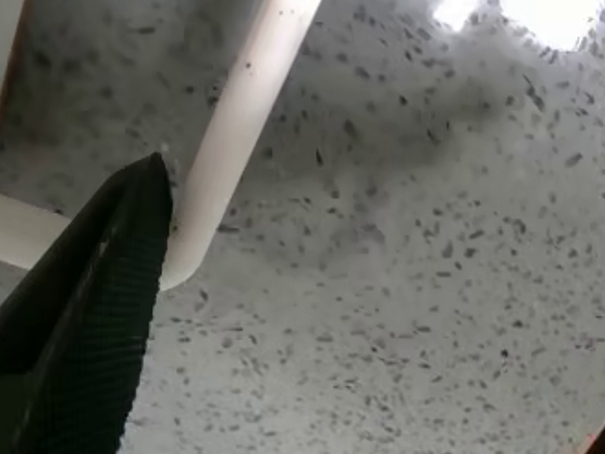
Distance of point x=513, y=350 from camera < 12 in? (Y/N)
Y
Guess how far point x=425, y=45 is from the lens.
About 5.7 in
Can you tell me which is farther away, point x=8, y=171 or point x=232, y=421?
Point x=232, y=421
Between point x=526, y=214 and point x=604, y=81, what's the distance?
About 1.7 in
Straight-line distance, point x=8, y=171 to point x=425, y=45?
About 4.4 in
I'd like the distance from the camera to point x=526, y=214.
About 6.6 in
